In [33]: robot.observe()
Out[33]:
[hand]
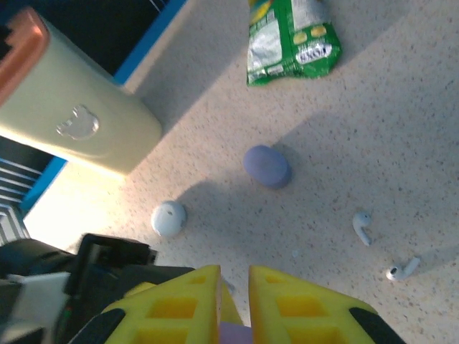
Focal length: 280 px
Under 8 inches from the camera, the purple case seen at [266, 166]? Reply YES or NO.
NO
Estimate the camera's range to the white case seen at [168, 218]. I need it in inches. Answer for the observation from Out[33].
14.4 inches
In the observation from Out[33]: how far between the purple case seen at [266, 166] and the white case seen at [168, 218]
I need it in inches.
5.7 inches
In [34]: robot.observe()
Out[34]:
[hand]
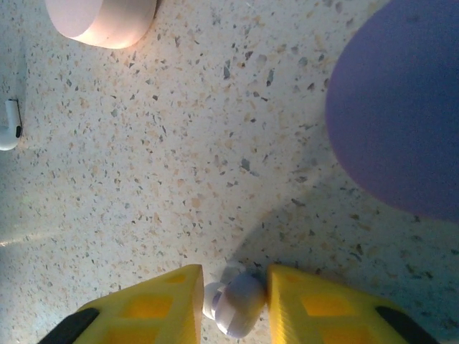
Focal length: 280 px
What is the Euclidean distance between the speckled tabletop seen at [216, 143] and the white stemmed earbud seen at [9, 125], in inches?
6.2 inches
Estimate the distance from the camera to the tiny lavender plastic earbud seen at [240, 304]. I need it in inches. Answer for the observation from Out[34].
3.5 inches
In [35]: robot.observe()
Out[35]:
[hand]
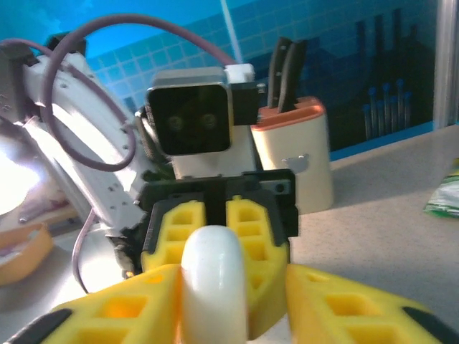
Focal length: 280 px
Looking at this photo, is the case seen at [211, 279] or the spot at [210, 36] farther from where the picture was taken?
The spot at [210, 36]
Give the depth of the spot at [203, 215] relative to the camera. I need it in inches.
5.7 inches
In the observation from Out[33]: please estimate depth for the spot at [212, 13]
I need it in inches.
19.9 inches
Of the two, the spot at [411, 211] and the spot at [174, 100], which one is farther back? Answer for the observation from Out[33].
The spot at [174, 100]
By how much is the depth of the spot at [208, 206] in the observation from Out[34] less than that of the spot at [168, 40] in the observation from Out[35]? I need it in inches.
20.6 inches
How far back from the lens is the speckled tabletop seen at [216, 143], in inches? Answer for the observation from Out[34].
3.9 inches
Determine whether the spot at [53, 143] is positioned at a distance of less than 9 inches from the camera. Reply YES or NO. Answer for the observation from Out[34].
YES
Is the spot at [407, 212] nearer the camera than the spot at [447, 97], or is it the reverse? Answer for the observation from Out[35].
The spot at [407, 212]
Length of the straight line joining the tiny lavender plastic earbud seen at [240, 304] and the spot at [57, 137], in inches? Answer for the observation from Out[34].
5.4 inches
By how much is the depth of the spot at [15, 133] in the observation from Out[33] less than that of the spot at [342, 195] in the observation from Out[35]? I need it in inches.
10.9 inches
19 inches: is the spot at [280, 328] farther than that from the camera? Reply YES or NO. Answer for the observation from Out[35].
NO
